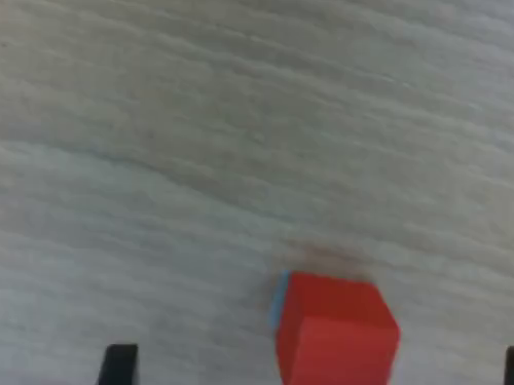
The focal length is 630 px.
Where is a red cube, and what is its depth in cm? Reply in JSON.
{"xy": [338, 331], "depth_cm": 16.0}
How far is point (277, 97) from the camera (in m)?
0.17
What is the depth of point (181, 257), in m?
0.18
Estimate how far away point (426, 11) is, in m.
0.16
